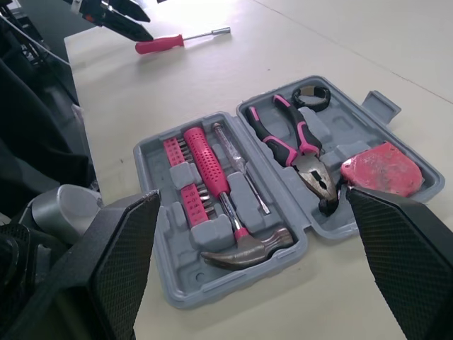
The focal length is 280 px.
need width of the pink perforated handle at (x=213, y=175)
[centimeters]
2.1 centimeters
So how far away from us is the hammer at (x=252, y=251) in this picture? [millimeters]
227 millimeters
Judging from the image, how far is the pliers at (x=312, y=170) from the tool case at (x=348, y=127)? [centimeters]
7.4 centimeters
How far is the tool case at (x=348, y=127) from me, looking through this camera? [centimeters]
30.0 centimeters
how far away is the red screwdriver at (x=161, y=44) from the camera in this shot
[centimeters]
50.6 centimeters
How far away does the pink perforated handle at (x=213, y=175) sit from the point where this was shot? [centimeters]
27.9 centimeters
